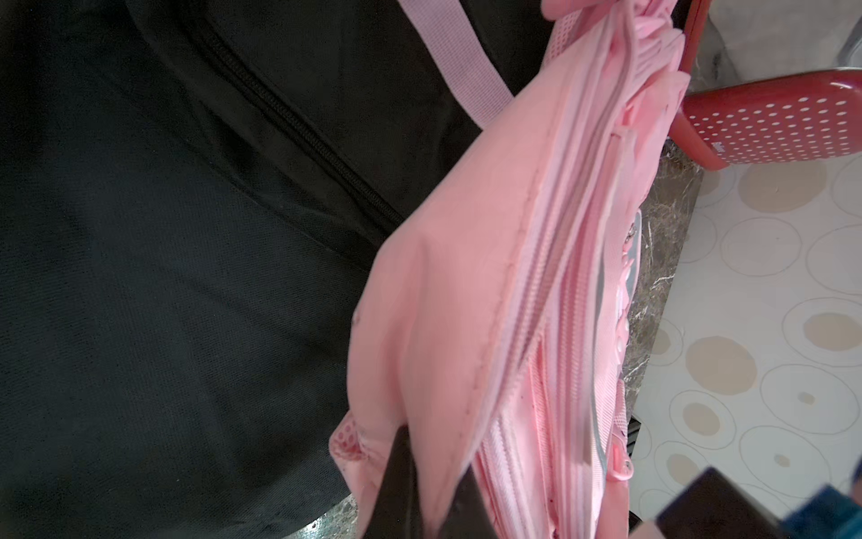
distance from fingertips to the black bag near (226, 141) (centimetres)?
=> 14.7 cm
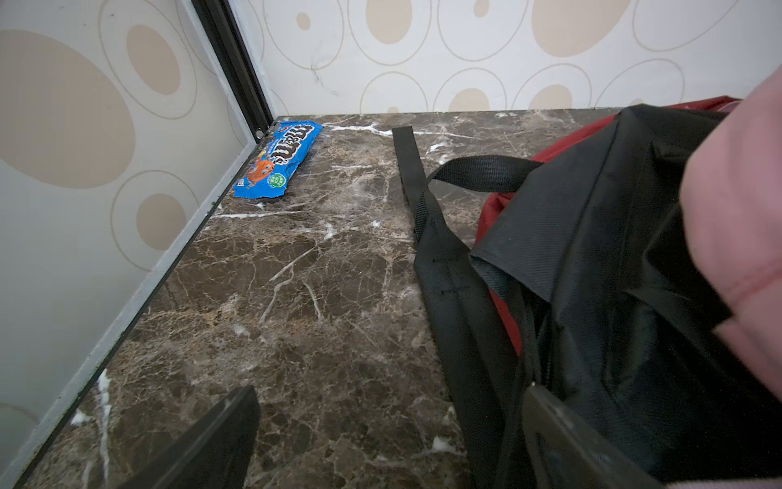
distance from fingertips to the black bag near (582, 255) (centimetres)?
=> 11.8 cm
